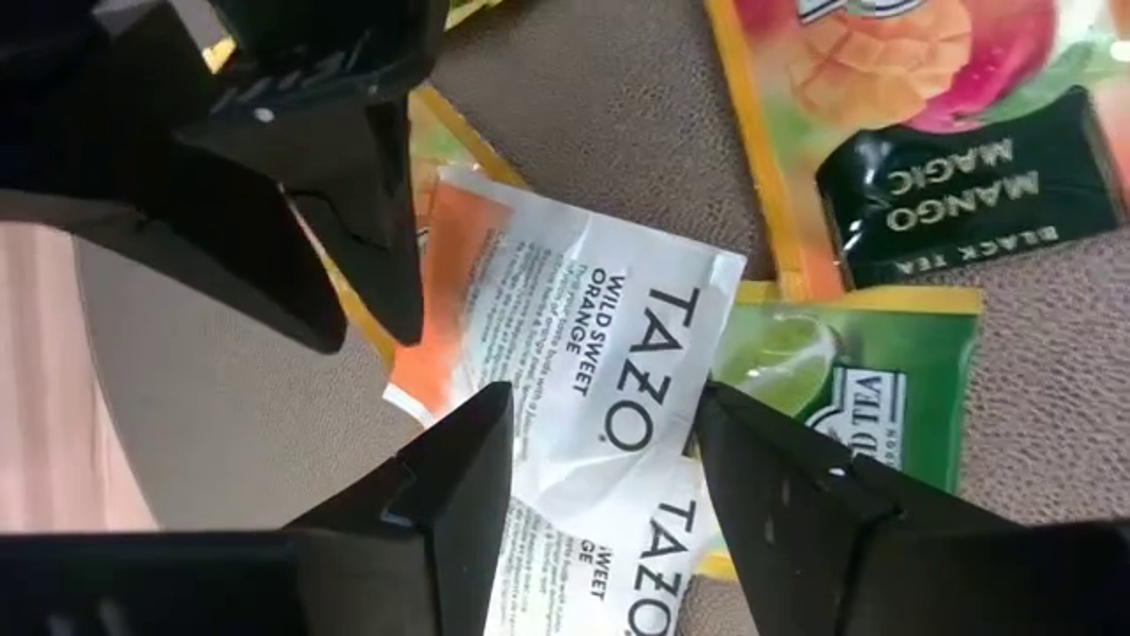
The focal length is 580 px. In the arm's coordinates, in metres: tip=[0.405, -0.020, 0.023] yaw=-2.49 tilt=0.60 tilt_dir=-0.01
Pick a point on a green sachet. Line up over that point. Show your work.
Green sachet: pixel (853, 363)
Going straight down, the gripper lands at: (627, 410)
Error right in the picture ≈ 0.040 m
Error up in the picture ≈ 0.010 m
Picture right, in the arm's axes = (cos(yaw), sin(yaw)) = (cos(-2.49), sin(-2.49)) = (-0.795, -0.606)
Picture up, in the arm's axes = (-sin(yaw), cos(yaw)) = (0.606, -0.795)
Move = error right × picture right + error up × picture up = 0.040 × (-0.795, -0.606) + 0.010 × (0.606, -0.795) = (-0.026, -0.032) m
New position = tip + move = (0.405, -0.020) + (-0.026, -0.032) = (0.379, -0.052) m
Distance to move = √((-0.026)² + (-0.032)²) = 0.041 m
Lined up to begin with (within 0.02 m)? 0.041 ≥ 0.02, so no
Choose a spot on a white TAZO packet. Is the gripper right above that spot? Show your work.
White TAZO packet: pixel (578, 301)
Going straight down, the gripper lands at: (627, 410)
Error right in the picture ≈ -0.010 m
Error up in the picture ≈ 0.021 m
Picture right, in the arm's axes = (cos(yaw), sin(yaw)) = (cos(-2.49), sin(-2.49)) = (-0.795, -0.606)
Picture up, in the arm's axes = (-sin(yaw), cos(yaw)) = (0.606, -0.795)
Move = error right × picture right + error up × picture up = -0.010 × (-0.795, -0.606) + 0.021 × (0.606, -0.795) = (0.021, -0.011) m
New position = tip + move = (0.405, -0.020) + (0.021, -0.011) = (0.426, -0.031) m
Distance to move = √(0.021² + (-0.011)²) = 0.024 m
Lined up (within 0.02 m)? 0.024 ≥ 0.02, so no
